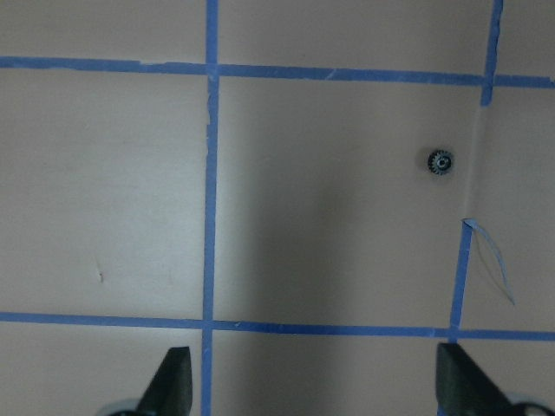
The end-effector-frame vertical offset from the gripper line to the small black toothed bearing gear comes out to 79 millimeters up.
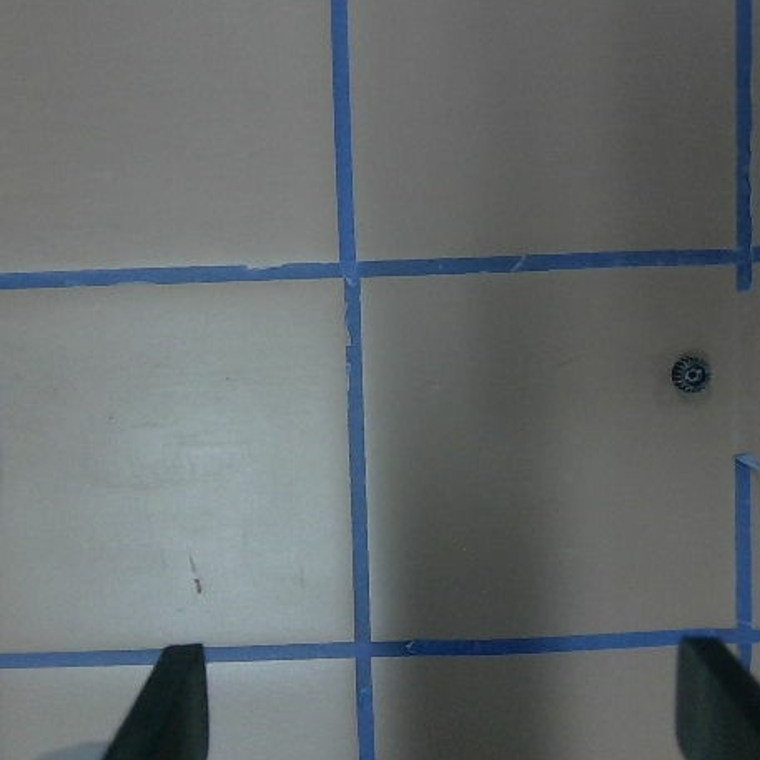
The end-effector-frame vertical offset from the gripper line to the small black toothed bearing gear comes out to 26 millimeters up.
